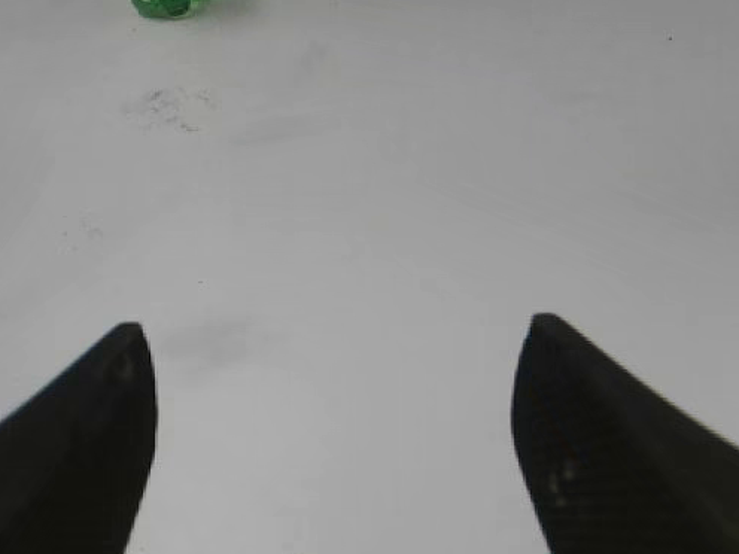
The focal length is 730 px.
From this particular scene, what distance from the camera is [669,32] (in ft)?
1.646

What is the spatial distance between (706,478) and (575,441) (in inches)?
0.93

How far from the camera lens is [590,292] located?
15.40 inches

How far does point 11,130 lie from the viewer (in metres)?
0.467

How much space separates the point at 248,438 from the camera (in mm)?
352

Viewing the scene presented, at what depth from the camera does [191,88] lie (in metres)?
0.485

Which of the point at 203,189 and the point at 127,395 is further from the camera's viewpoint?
the point at 203,189

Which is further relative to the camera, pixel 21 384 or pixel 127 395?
pixel 21 384

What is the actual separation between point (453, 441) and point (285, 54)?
294mm

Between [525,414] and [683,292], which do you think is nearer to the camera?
[525,414]

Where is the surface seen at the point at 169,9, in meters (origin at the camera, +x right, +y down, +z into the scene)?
(-0.147, -0.196, 0.522)

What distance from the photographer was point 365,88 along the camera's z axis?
47.9 centimetres

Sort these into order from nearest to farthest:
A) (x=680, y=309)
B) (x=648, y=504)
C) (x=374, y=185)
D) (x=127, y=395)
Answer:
1. (x=648, y=504)
2. (x=127, y=395)
3. (x=680, y=309)
4. (x=374, y=185)

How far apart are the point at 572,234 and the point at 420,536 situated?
0.603 feet

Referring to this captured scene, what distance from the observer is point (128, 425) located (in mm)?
105

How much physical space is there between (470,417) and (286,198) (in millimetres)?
166

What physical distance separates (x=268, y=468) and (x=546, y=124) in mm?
267

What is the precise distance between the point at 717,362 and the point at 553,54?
23.3 cm

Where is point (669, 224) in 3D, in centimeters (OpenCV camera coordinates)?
(16.7, -3.0, 41.4)

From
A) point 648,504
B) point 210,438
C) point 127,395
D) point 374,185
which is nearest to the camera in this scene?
point 648,504

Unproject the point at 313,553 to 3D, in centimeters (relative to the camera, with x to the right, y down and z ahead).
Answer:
(-2.4, 11.9, 32.5)

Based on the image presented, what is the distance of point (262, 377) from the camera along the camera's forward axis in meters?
0.369

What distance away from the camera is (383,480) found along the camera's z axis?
1.118 feet
